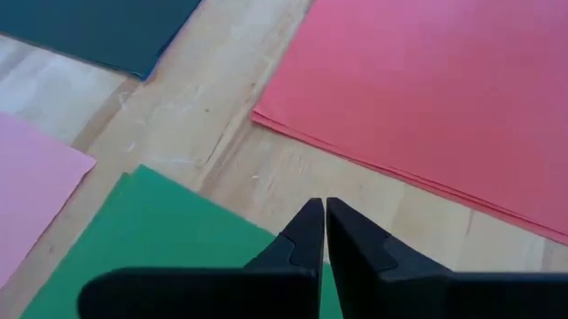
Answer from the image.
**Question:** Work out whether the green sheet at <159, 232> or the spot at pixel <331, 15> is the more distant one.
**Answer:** spot at pixel <331, 15>

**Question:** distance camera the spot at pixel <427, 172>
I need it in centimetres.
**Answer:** 20.2

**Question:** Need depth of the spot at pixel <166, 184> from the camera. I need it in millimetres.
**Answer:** 210

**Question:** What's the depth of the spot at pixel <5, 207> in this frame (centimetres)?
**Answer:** 21.0

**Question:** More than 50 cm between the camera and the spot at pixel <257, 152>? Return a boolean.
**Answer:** false

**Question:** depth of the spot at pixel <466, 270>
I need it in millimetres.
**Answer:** 178

